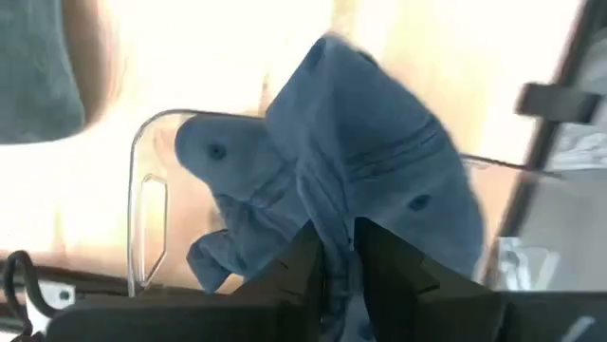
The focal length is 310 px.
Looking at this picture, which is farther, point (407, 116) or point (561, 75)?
point (561, 75)

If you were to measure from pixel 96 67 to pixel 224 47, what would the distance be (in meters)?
0.11

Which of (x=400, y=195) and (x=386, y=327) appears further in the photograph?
(x=400, y=195)

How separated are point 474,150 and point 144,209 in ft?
1.01

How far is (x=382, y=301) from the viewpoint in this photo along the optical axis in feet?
0.25

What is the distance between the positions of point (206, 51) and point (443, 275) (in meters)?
0.25

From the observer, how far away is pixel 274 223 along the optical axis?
17.4cm

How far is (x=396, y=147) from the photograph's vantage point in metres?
0.12

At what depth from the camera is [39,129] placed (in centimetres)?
26.0

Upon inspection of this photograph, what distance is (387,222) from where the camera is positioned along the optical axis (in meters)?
0.13

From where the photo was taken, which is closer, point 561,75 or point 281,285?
point 281,285

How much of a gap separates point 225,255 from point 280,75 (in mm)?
149

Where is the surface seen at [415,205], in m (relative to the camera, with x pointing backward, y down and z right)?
(-0.132, 0.014, 0.047)

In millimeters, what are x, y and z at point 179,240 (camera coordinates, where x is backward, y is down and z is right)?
(-303, 66, -125)

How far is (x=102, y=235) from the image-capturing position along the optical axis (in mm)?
306

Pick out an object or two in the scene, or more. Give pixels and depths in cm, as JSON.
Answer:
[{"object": "blue hat", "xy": [360, 180], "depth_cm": 12.2}]

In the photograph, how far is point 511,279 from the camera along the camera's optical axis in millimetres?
271

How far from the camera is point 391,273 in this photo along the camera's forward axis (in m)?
0.07
